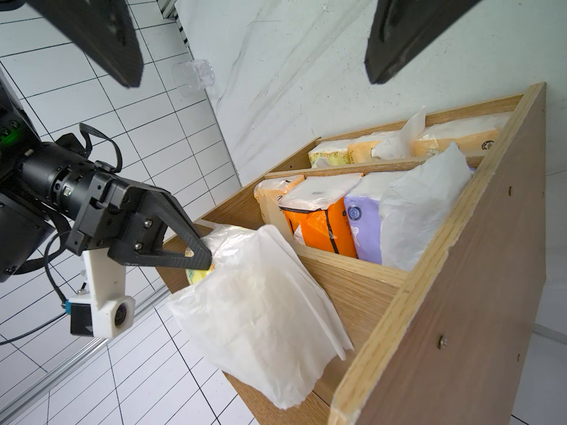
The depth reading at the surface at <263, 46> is 0.512 meters.
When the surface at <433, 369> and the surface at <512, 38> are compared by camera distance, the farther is the surface at <512, 38>.
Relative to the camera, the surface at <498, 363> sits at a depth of 0.213 meters.
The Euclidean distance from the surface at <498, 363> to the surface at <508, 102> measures 0.261 meters.
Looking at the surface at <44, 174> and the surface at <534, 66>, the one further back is the surface at <534, 66>.
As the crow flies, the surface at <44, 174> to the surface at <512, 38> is 0.475 meters.
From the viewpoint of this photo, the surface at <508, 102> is 0.295 meters away.
